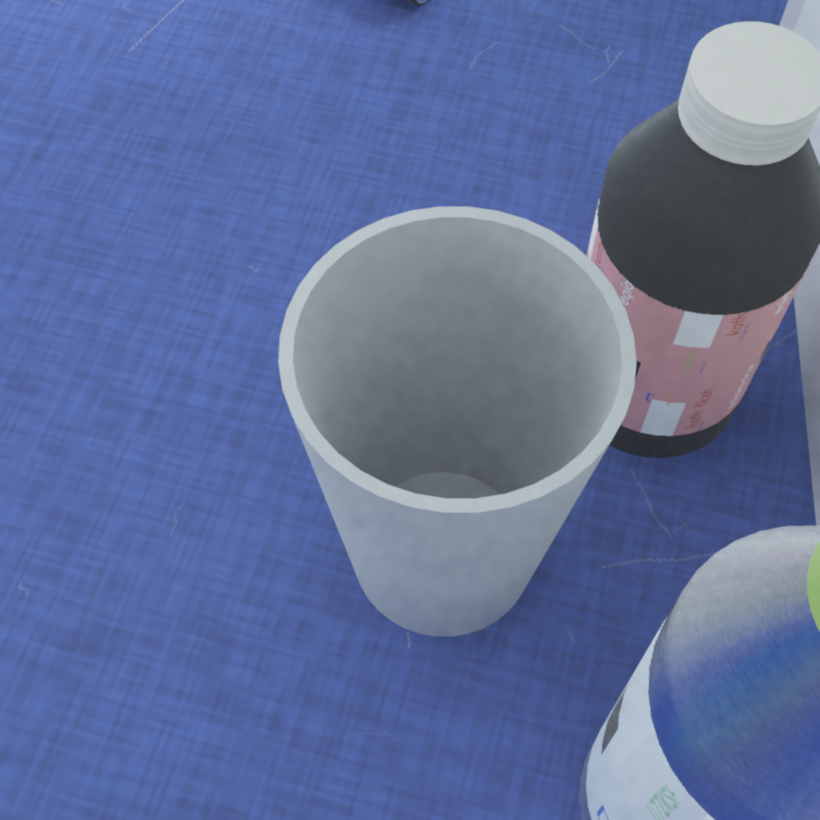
(1) How far does the camera sit from the spot at pixel (735,665)?
Solution: 19.5 centimetres
(2) So how far away from us is the cup seen at (453,403) in this picture?
Solution: 32.8 centimetres
(3) Quick one: depth of the bottle seen at (711,230)?
Solution: 27.7 centimetres
(4) How far do you reckon the spot at pixel (211,662) is from the spot at pixel (792,816)?
Solution: 18.1 centimetres
(5) How far would I have to move to get from the cup seen at (453,403) to the bottle seen at (711,230) in a straight line?
Solution: 8.6 centimetres
(6) quick q: the spot at pixel (583,244) farther from cam than the spot at pixel (654,336)?
Solution: yep
